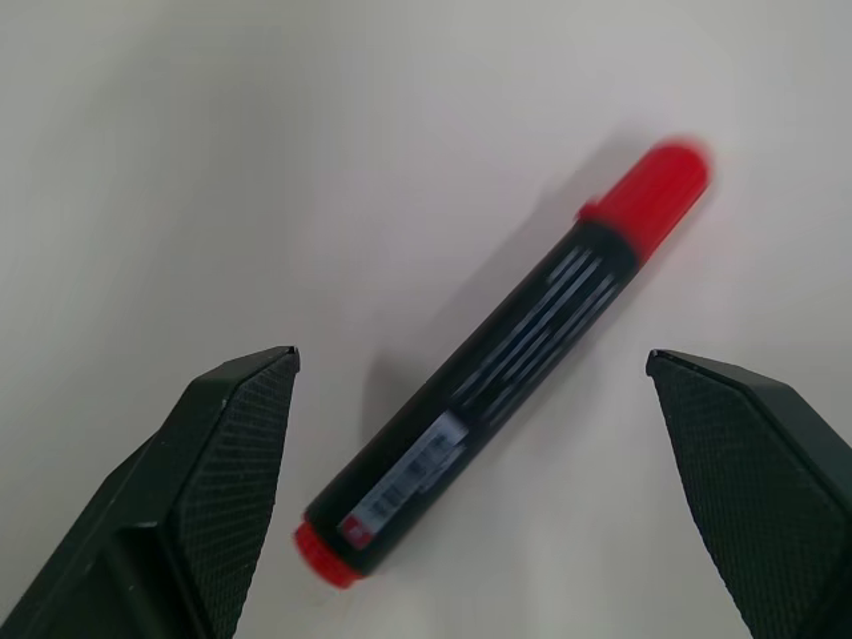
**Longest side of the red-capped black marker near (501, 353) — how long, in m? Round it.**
About 0.13 metres.

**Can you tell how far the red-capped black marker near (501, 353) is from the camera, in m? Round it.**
About 0.11 metres.

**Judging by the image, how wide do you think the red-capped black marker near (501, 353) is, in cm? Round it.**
About 2 centimetres.

